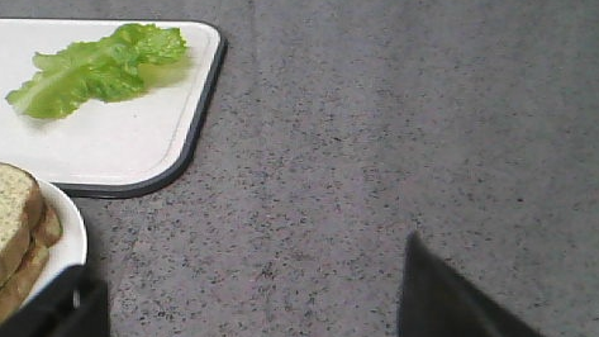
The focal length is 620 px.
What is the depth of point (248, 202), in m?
0.41
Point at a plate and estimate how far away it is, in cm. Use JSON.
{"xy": [69, 252], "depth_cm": 37.0}
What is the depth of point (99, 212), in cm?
41.1
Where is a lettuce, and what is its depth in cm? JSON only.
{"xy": [99, 69], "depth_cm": 51.5}
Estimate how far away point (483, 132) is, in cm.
45.3
